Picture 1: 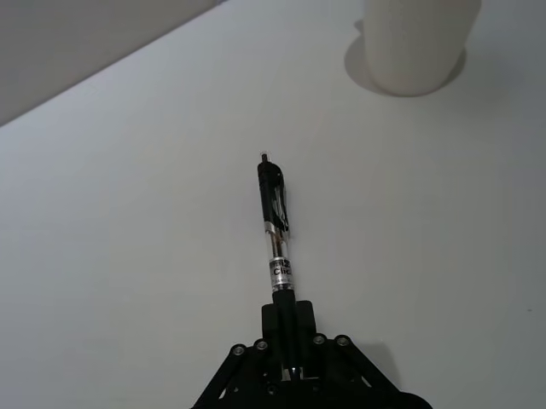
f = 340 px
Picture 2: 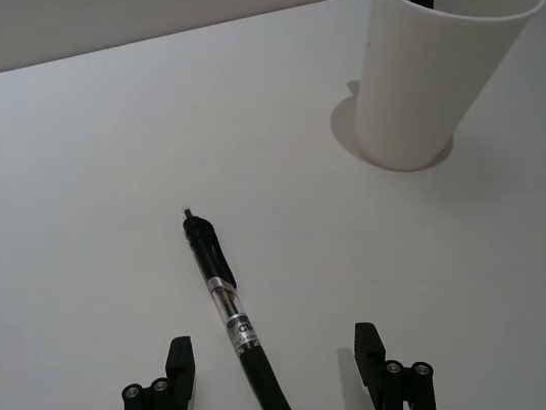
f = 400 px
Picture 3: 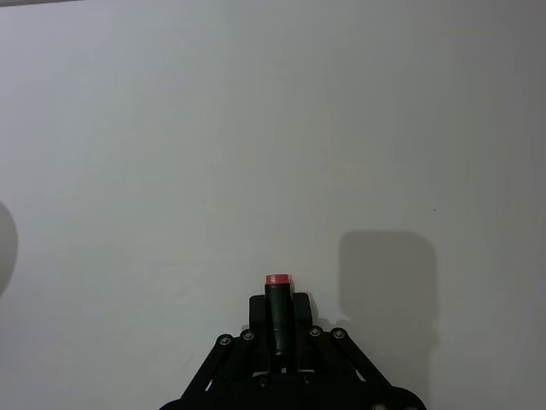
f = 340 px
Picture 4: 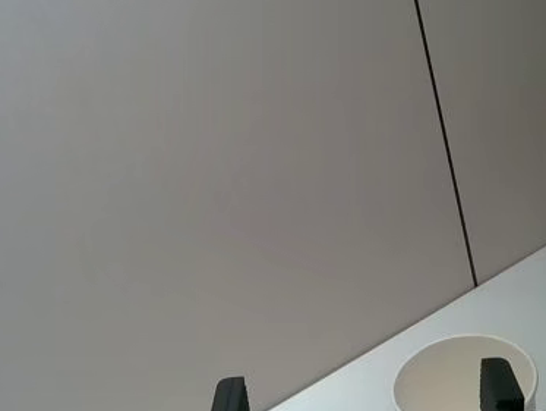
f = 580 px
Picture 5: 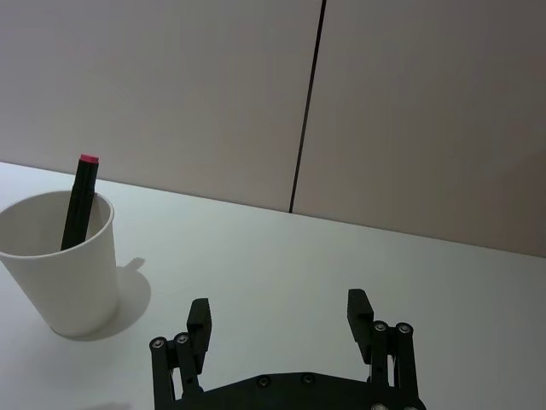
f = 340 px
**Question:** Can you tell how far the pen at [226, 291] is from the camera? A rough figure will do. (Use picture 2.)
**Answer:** 205 millimeters

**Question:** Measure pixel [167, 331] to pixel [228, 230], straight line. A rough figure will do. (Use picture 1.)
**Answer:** 62 millimeters

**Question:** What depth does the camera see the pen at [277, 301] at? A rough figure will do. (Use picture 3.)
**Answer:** 173 millimeters

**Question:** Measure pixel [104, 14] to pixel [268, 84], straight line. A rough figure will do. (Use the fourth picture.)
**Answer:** 134 millimeters

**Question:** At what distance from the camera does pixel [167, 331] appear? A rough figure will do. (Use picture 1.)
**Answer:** 171 millimeters

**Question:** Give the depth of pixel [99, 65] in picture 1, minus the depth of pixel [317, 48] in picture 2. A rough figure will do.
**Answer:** -88 millimeters

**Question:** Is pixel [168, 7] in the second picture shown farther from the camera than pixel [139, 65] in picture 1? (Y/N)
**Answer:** Y

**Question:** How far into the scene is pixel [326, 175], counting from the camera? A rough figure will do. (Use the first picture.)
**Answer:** 205 millimeters

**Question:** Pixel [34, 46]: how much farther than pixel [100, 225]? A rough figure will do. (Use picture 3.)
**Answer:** 35 millimeters

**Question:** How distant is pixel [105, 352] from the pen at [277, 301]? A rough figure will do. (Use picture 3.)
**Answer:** 101 millimeters

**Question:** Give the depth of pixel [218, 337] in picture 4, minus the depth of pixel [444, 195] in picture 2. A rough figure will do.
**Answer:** 237 millimeters

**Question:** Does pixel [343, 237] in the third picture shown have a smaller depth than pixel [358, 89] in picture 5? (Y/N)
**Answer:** Y

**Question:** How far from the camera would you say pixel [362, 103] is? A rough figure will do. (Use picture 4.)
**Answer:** 517 millimeters

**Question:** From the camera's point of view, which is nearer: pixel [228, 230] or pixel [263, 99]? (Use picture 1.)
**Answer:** pixel [228, 230]

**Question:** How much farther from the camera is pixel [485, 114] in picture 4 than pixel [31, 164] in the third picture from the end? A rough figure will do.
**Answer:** 364 millimeters

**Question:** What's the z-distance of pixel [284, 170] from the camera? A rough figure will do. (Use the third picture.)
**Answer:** 208 millimeters

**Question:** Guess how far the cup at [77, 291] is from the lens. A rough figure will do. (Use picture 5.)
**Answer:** 272 millimeters

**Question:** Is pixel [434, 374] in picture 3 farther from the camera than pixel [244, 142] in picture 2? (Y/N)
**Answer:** N

